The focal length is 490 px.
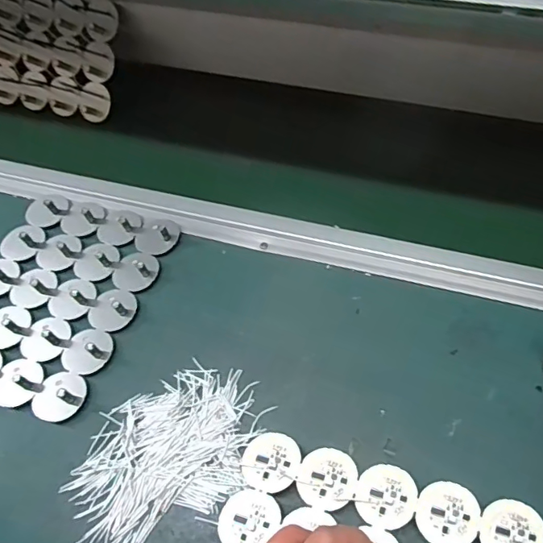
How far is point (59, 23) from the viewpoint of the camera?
0.669 metres

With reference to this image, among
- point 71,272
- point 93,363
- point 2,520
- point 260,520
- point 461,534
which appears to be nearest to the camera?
point 461,534

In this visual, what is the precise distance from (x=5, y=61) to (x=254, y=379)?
0.567m

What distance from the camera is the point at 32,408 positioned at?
44.2cm

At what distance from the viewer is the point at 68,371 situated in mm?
455

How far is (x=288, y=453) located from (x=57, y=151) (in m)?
0.522

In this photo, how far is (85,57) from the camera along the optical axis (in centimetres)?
66.3

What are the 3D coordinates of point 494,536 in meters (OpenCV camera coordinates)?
(0.154, 0.184, 0.302)

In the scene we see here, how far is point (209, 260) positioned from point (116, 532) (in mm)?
254

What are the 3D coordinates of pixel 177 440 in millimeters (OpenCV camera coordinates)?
(-75, 141, 401)

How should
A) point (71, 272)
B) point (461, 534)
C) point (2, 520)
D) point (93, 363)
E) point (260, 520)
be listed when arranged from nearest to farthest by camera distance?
1. point (461, 534)
2. point (260, 520)
3. point (2, 520)
4. point (93, 363)
5. point (71, 272)

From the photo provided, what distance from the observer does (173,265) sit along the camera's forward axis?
511mm

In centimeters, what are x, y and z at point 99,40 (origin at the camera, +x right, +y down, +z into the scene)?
(-19.8, -26.7, 65.3)

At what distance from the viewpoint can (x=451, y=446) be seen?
1.173ft

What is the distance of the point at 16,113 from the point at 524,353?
686mm

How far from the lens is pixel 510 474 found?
33.6 centimetres

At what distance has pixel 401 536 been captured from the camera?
12.40 inches

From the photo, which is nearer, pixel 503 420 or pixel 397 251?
pixel 503 420

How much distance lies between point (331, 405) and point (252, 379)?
2.89 inches

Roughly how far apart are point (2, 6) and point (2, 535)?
24.90 inches

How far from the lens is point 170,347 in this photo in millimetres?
456

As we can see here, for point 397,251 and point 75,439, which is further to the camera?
point 397,251

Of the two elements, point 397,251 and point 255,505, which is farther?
point 397,251
